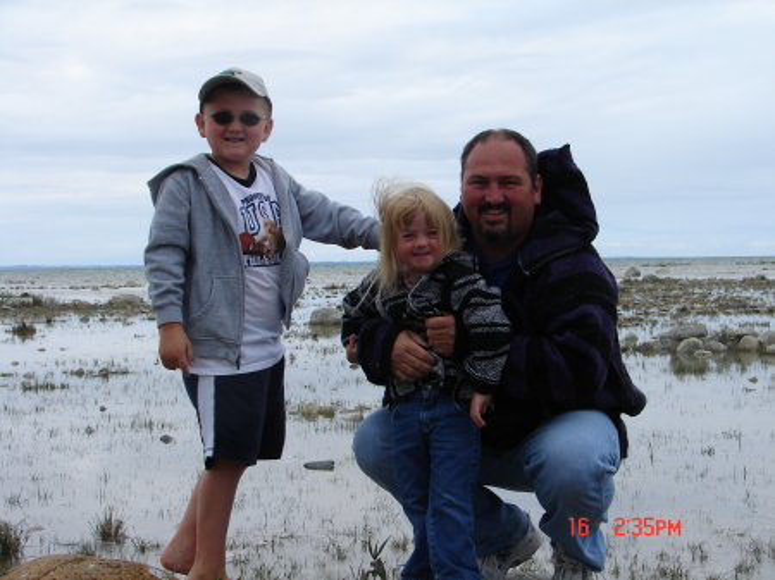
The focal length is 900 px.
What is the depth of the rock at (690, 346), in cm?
1238.7
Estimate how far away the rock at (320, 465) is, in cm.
629.3
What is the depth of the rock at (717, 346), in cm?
1240.6
